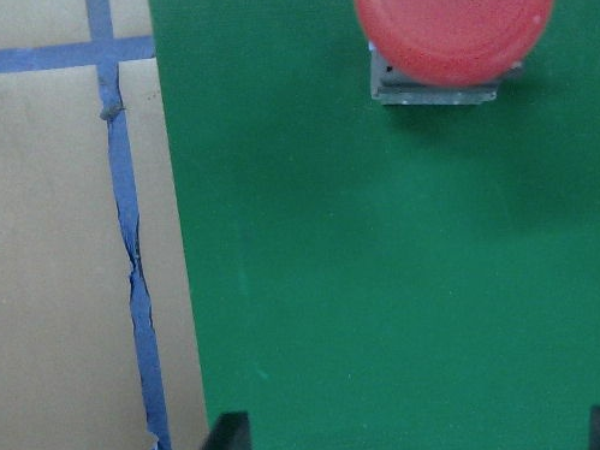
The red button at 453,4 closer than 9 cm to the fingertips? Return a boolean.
False
